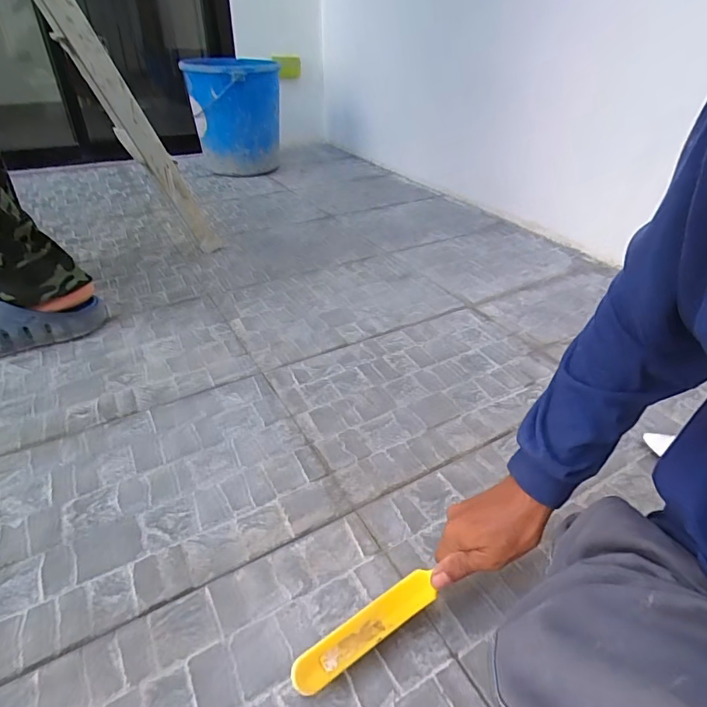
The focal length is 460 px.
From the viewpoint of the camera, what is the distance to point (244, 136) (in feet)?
5.084

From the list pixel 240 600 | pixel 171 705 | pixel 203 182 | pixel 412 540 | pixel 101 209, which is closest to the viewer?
pixel 171 705

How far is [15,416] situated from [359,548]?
0.523 m

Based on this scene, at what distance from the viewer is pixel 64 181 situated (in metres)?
1.576

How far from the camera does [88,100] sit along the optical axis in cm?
168.8

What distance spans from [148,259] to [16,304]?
1.224 feet

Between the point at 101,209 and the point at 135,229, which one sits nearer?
the point at 135,229

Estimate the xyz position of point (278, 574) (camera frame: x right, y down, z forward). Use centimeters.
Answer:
(-7.8, 23.1, 48.1)

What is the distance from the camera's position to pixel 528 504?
0.407 metres

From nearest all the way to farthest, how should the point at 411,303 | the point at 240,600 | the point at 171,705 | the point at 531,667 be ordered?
the point at 531,667, the point at 171,705, the point at 240,600, the point at 411,303

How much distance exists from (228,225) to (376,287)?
53.2cm

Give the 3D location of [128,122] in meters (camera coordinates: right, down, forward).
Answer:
(-0.458, -0.470, 0.939)

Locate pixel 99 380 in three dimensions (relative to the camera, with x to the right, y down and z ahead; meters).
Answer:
(-0.398, 0.042, 0.723)

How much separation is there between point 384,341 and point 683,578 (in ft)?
1.904

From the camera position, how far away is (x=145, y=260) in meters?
1.078

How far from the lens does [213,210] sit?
1.405m

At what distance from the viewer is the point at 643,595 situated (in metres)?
0.276

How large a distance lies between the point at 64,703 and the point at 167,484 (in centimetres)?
22.5

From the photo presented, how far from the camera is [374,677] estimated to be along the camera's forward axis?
406 millimetres

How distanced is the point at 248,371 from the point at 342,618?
0.414 metres

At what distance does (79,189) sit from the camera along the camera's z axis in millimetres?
1528

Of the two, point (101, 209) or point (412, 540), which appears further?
point (101, 209)

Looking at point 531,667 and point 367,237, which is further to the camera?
point 367,237
